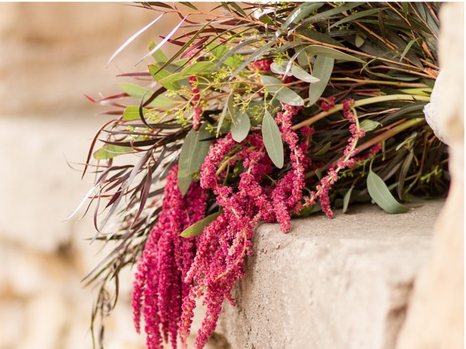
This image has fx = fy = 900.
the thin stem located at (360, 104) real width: 0.6 cm
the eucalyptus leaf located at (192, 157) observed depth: 92.7 cm
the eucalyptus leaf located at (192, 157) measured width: 2.6 cm
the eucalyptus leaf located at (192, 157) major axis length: 7.6 cm
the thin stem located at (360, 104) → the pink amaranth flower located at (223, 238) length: 21.5 cm
